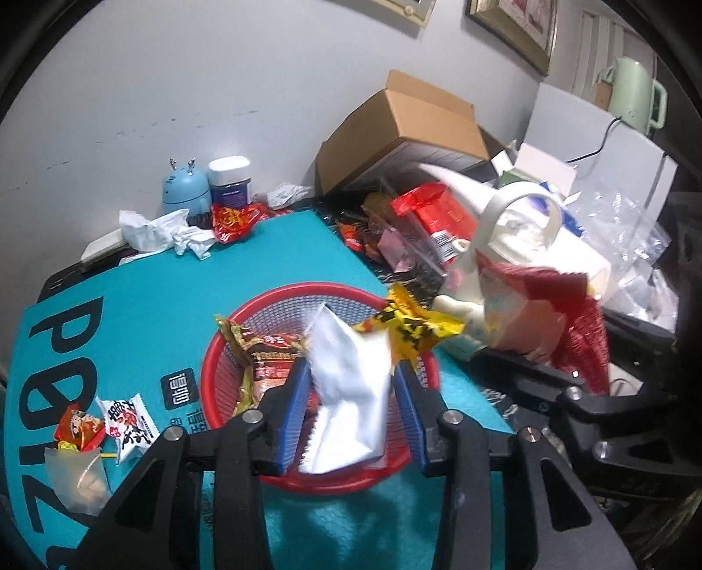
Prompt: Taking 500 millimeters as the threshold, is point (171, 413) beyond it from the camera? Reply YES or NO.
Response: NO.

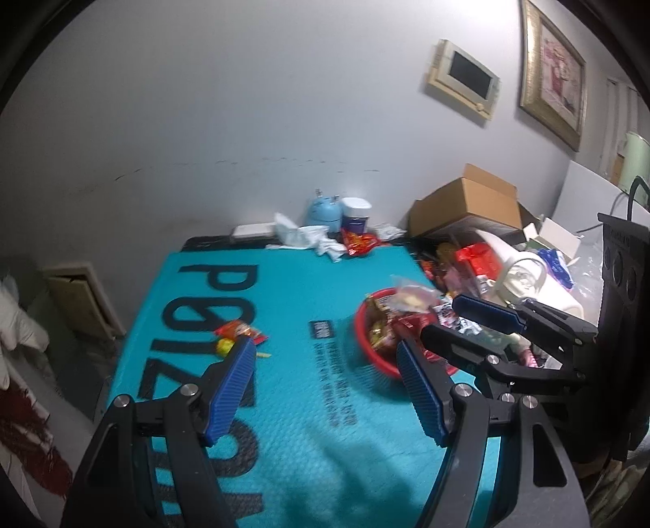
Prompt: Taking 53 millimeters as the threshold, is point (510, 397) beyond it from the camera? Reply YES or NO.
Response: YES.

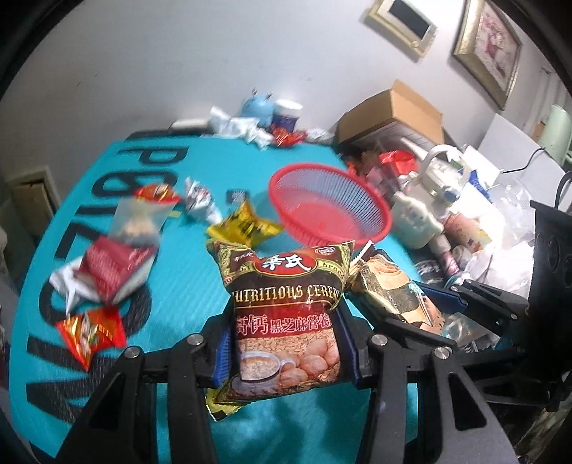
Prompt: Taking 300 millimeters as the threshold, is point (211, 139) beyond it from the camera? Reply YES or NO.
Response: YES.

